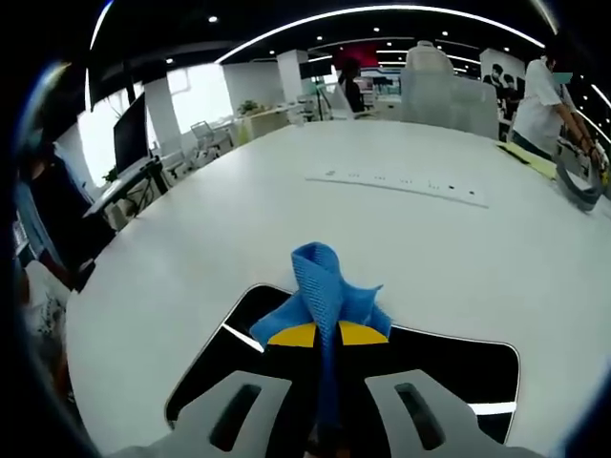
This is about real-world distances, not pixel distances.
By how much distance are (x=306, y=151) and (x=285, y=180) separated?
16.9cm

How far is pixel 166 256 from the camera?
0.761 ft

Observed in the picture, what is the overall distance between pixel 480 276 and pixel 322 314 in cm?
14.9

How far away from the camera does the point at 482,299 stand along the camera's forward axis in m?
0.12

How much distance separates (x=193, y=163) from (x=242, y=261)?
4.51 meters

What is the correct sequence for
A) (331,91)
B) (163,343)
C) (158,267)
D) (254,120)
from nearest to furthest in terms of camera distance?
(163,343) → (158,267) → (331,91) → (254,120)

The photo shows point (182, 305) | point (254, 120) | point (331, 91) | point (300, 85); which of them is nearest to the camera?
point (182, 305)

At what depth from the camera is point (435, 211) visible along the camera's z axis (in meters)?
0.22

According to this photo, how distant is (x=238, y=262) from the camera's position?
0.659 feet

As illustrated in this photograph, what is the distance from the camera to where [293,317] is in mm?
122

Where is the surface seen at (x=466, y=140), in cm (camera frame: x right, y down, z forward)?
(47.2, -29.8, 46.2)

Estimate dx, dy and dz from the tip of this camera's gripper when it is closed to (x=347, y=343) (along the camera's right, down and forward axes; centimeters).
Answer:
(0.2, -0.7, -4.8)

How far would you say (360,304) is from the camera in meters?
0.12

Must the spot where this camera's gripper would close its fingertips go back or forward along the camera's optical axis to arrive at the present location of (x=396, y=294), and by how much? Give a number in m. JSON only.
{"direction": "forward", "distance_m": 0.018}

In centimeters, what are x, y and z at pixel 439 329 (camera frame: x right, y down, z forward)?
(8.8, 6.9, 11.4)

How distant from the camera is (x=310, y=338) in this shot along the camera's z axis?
8.7 centimetres

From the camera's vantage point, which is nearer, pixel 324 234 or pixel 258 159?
pixel 324 234

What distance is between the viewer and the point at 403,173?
306 millimetres

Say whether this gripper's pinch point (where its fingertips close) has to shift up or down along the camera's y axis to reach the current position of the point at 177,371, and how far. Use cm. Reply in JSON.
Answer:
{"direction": "down", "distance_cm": 6.0}

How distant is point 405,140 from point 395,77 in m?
6.59

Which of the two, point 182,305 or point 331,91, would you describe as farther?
point 331,91

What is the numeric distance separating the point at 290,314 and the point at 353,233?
11.5cm

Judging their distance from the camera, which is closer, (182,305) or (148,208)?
(182,305)

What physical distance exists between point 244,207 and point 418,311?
0.27m

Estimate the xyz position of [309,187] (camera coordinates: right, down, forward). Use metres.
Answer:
(-0.012, -0.073, 0.307)

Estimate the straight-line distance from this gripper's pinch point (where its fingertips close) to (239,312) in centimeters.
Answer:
7.9

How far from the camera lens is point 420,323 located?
0.12 m
